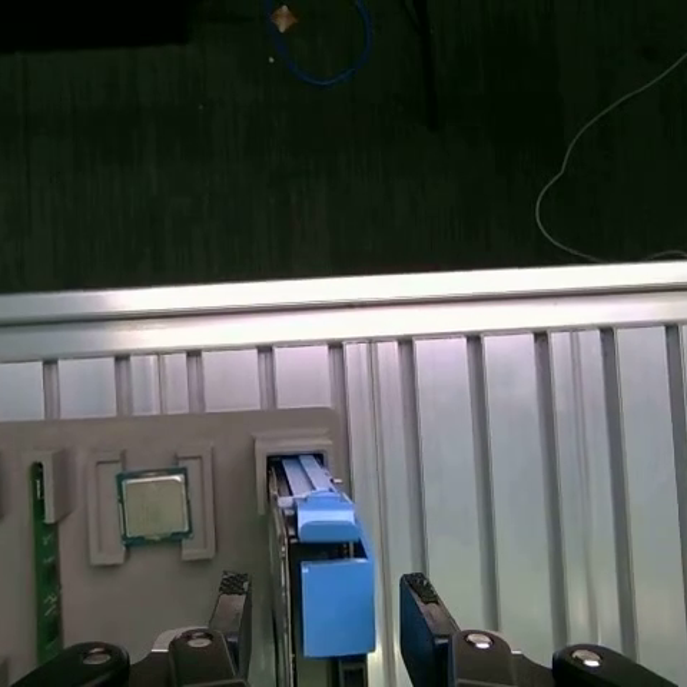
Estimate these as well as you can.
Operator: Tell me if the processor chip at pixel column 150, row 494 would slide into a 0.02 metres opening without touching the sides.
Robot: No
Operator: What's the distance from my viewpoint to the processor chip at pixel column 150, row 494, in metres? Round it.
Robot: 0.29
